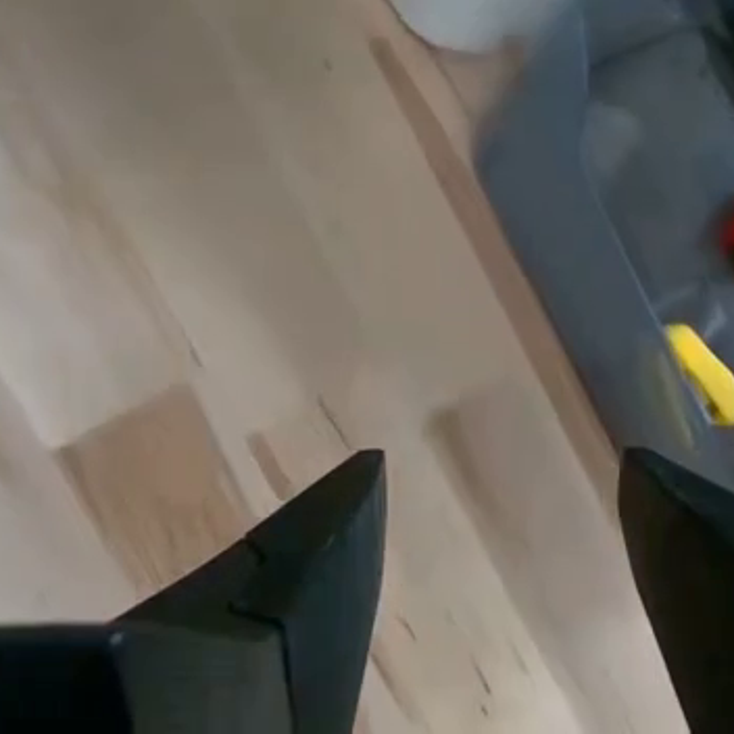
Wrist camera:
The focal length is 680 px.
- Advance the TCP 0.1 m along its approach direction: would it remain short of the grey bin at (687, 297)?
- Yep.
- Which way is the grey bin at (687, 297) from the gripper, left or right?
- Right.
